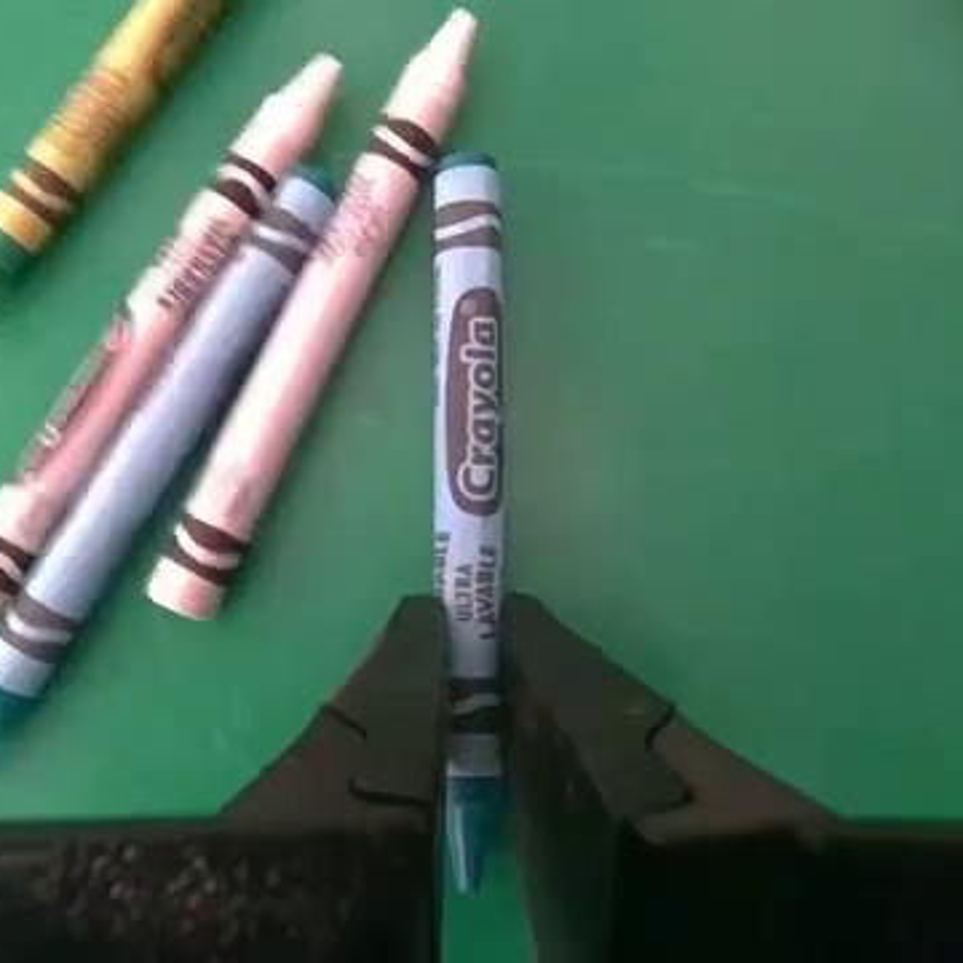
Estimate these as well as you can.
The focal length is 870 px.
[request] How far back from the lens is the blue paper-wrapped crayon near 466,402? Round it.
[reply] 4 inches.
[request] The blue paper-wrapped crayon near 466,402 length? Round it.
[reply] 4 inches.
